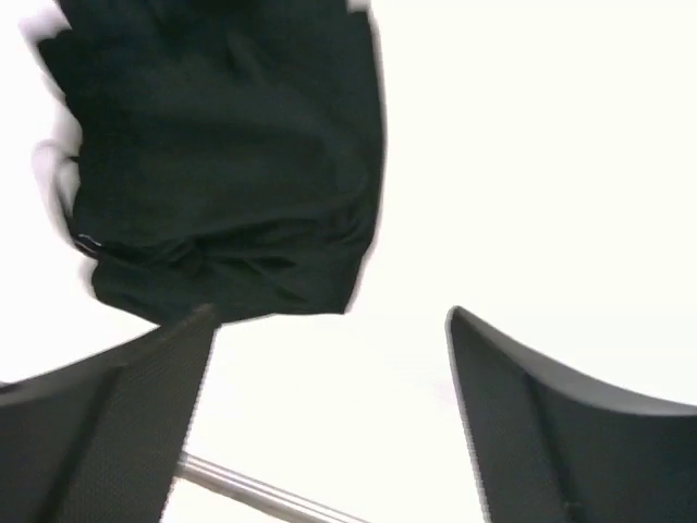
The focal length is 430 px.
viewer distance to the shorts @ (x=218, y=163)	372 mm
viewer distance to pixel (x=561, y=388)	80 mm
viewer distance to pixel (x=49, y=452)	68 mm
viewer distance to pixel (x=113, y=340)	449 mm
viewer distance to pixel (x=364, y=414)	366 mm
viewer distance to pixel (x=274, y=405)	393 mm
